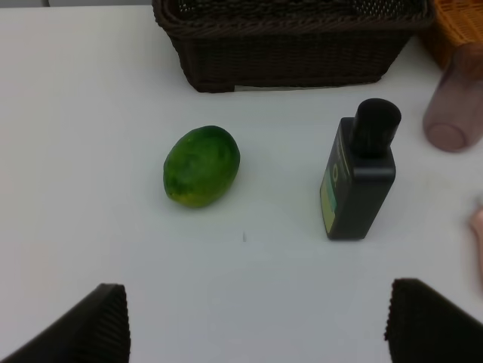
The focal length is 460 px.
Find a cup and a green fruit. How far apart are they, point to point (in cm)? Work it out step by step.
Cup: at (453, 106), depth: about 45.9 cm
Green fruit: at (201, 165), depth: about 39.2 cm
Offset across the image: about 25.2 cm
Depth offset = 45.9 - 39.2 = 6.7 cm
Total distance = sqrt(offset across the image^2 + depth offset^2) = sqrt(25.2^2 + 6.7^2) = 26.1 cm
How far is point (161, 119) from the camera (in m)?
0.505
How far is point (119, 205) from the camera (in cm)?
43.8
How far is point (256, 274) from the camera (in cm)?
40.6
